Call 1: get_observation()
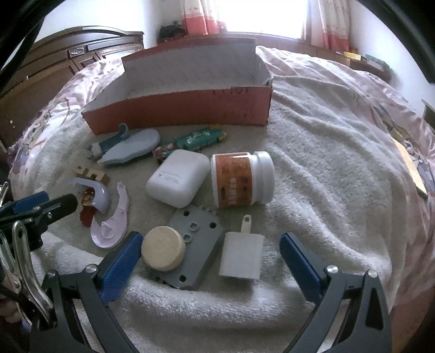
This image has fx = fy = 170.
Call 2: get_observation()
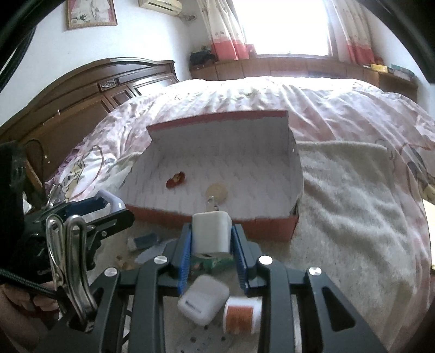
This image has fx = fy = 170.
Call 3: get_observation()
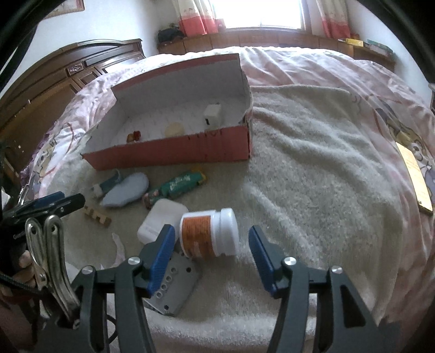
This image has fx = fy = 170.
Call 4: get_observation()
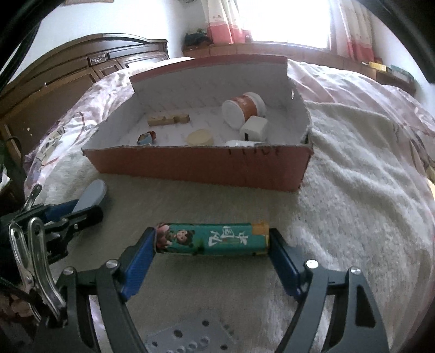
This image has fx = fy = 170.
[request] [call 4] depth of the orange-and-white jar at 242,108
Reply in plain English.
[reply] 17.4 cm, roughly.
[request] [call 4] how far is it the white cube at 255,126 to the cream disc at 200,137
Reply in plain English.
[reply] About 6.5 cm.
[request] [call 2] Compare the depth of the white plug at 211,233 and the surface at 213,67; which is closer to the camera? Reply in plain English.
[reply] The white plug at 211,233 is closest.
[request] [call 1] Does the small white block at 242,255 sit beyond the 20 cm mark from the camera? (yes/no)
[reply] No
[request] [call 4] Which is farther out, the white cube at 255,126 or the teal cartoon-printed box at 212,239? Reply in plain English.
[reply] The white cube sits farther back.
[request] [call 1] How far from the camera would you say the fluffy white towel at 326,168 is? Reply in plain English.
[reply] 14.3 cm, roughly.
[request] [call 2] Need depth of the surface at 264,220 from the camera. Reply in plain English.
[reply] The camera is 15.6 cm from the surface at 264,220.
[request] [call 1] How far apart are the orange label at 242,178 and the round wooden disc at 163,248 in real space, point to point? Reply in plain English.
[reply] 7.0 cm or so.
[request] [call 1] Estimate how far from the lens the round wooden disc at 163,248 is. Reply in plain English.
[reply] Around 10.1 cm.
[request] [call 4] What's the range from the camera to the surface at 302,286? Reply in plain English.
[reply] 5.7 cm or so.
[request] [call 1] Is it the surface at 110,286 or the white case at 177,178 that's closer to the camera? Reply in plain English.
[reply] Going with the surface at 110,286.
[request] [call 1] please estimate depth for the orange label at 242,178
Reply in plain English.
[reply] Roughly 10.7 cm.
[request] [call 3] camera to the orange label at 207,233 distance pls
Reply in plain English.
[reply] Around 12.2 cm.
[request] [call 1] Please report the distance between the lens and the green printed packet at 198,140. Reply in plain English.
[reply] Approximately 16.8 cm.
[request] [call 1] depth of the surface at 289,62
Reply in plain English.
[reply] It's roughly 33.5 cm from the lens.
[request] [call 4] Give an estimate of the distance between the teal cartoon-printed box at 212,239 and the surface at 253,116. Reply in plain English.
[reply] Straight line: 14.3 cm.
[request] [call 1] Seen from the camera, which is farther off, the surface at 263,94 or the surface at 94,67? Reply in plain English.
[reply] Farther: the surface at 94,67
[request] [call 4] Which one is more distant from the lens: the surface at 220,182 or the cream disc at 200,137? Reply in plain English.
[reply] Farther: the cream disc at 200,137
